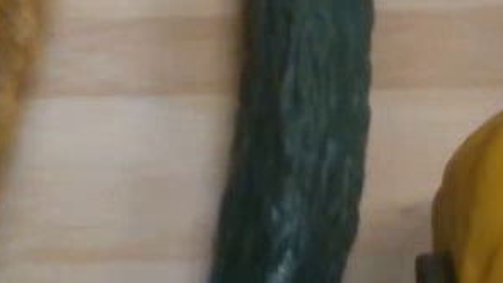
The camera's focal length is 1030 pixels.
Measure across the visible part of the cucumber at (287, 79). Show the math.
Real size ≈ 3.4 cm
Edges: (242, 75), (369, 87)
Apparent size = √((369 − 242)² + (87 − 75)²) = 128 px
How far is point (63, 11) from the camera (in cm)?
30.3
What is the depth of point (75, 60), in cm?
29.8
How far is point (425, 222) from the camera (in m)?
0.277
